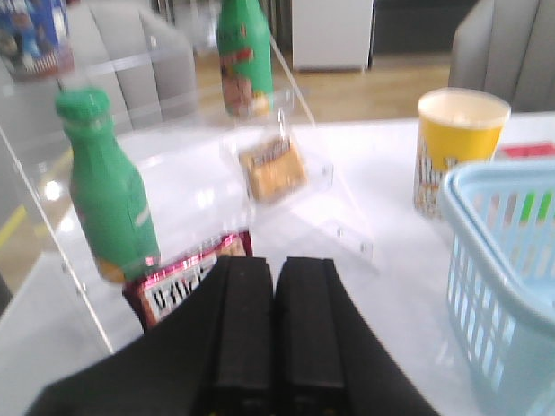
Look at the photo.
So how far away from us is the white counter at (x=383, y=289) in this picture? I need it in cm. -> 58.4 cm
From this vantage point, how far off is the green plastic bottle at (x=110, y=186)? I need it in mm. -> 400 mm
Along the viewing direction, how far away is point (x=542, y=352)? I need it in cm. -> 34.6 cm
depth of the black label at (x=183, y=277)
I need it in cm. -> 44.8 cm
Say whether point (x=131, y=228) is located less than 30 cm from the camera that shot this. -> no
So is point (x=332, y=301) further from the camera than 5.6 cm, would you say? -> yes
